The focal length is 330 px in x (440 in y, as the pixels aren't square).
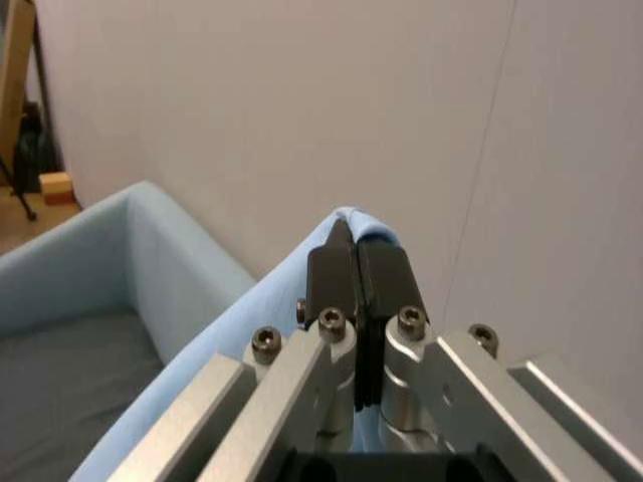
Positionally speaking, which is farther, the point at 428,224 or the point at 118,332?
the point at 118,332

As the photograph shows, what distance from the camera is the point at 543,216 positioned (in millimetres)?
408

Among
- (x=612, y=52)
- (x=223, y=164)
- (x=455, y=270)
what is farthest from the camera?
(x=223, y=164)

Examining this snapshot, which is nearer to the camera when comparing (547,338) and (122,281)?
(547,338)

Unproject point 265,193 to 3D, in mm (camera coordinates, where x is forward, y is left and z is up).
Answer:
(794, 128, 93)

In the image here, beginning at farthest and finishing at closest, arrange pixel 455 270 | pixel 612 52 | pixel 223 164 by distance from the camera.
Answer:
pixel 223 164 > pixel 455 270 > pixel 612 52

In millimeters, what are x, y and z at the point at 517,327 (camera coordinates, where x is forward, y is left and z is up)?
(440, -271, -85)

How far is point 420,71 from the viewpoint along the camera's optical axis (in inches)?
19.57

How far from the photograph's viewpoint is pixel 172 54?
3.420ft

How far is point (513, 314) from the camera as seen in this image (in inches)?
17.43

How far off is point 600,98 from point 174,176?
1139 millimetres

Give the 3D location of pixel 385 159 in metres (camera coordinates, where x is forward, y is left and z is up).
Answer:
(0.557, -0.114, 0.109)

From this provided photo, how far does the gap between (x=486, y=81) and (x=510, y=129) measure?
0.192 ft

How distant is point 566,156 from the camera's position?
385 millimetres

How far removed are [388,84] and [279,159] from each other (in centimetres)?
29.5

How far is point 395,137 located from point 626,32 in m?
0.281

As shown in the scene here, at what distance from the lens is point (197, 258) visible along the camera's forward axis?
2.952ft

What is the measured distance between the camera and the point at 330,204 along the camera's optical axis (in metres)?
0.652

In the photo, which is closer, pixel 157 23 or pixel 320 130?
pixel 320 130

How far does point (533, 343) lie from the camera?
428mm

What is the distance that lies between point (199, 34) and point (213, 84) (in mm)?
125

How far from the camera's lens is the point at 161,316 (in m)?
1.019

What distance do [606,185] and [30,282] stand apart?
1.470m
